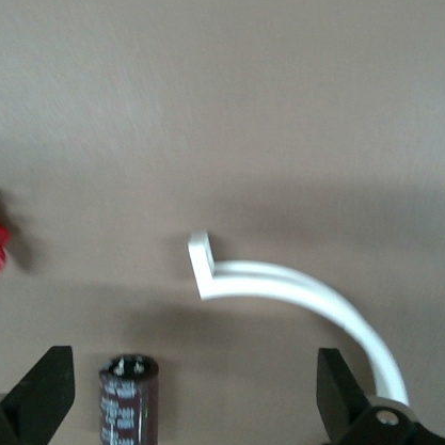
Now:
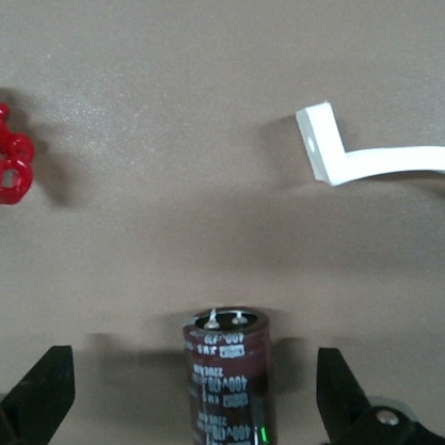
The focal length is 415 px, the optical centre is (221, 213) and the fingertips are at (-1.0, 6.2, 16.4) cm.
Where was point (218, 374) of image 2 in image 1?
[115, 406]
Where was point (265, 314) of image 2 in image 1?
[157, 364]
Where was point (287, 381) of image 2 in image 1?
[170, 408]
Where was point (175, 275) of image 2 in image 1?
[102, 329]
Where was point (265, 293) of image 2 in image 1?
[161, 348]
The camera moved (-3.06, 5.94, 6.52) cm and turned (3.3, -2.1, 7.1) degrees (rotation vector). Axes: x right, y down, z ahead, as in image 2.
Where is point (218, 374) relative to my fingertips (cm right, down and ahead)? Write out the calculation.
Match in image 1: (115, 406)
Lens distortion: small
Without the rotation = (115, 406) rotated by (-3.3, 2.1, -7.1) degrees = (155, 445)
Shift in y = 445 - 374 = 71 px
Pixels from centre = 445 - 213 = 232 px
Depth = (focal length · move down - pixels from centre · move ahead) / shift = (415 · 5.94 - 232 · 6.52) / 71 = (2465.1 - 1512.64) / 71 = 952.46 / 71 = 13.4 cm
Right of the camera = (x - centre x) · depth / focal length = (218 - 221) · 13.4 / 415 = -0.1 cm
Down from the camera = (y - centre y) · depth / focal length = (374 - 213) · 13.4 / 415 = 5.2 cm
Offset = (right, down, depth) - fingertips = (-0.1, 5.2, 13.4) - (-1.0, 6.2, 16.4) = (0.9, -1.0, -3.0) cm
Between the fingers? maybe
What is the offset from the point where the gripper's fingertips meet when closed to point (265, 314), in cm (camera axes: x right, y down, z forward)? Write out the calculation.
Match in image 1: (157, 364)
Lens distortion: small
Without the rotation = (157, 364) rotated by (-3.3, 2.1, -7.1) degrees = (192, 397)
Shift in y = 397 - 314 = 83 px
Pixels from centre = 397 - 213 = 184 px
Depth = (focal length · move down - pixels from centre · move ahead) / shift = (415 · 5.94 - 184 · 6.52) / 83 = (2465.1 - 1199.68) / 83 = 1265.42 / 83 = 15.2 cm
Right of the camera = (x - centre x) · depth / focal length = (265 - 221) · 15.2 / 415 = 1.6 cm
Down from the camera = (y - centre y) · depth / focal length = (314 - 213) · 15.2 / 415 = 3.7 cm
Offset = (right, down, depth) - fingertips = (1.6, 3.7, 15.2) - (-1.0, 6.2, 16.4) = (2.6, -2.5, -1.2) cm
Between the fingers? no
